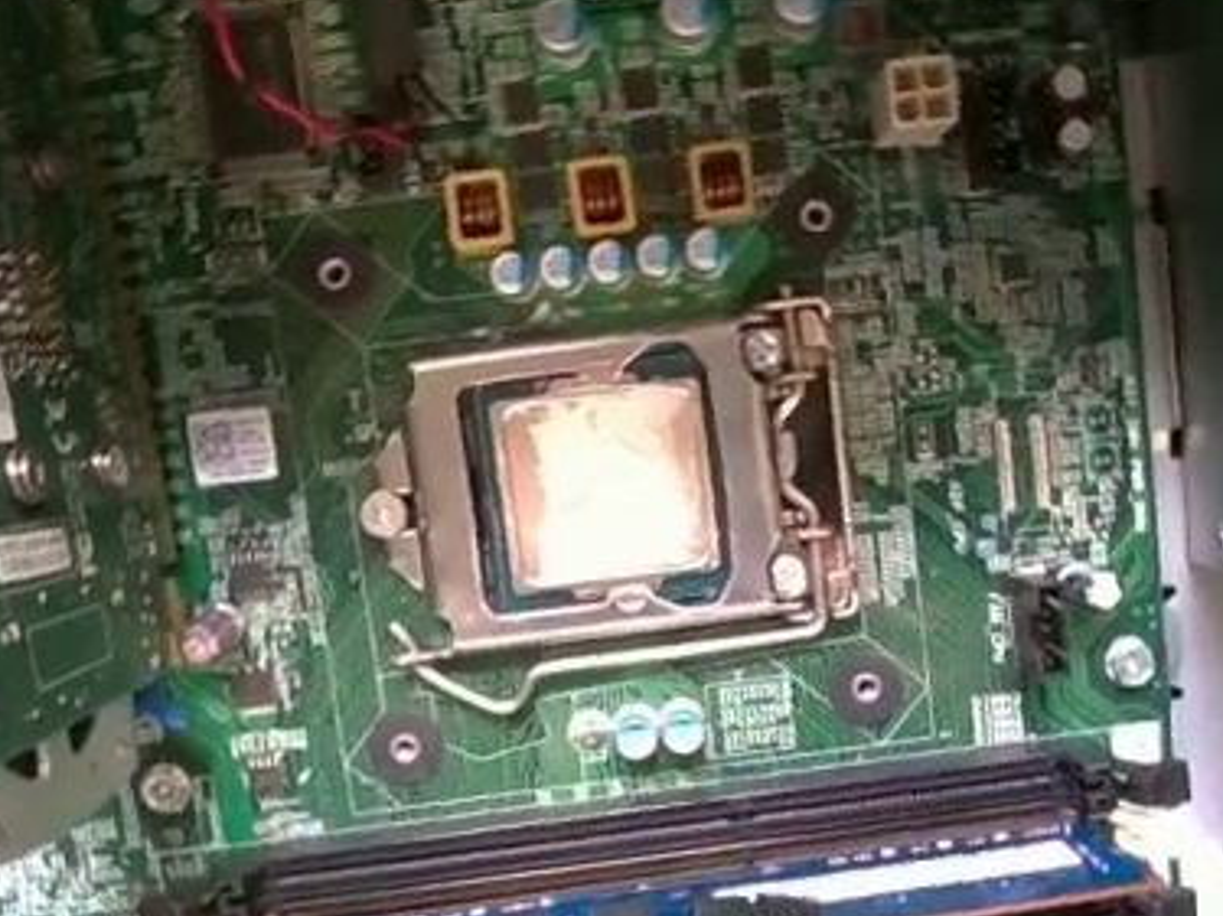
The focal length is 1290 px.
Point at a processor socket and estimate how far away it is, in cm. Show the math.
Pixel: (601, 490)
Opposite edges: (379, 538), (842, 461)
Apparent span = sqrt((842 - 379)**2 + (538 - 461)**2) = 469 px
True span ~ 7.4 cm
Distance from the camera = focal length * true span / apparent span = 1290 * 7.4 / 469 = 20.4 cm
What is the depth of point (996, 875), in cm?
19.0
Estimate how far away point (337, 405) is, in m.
0.201
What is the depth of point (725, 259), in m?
0.200
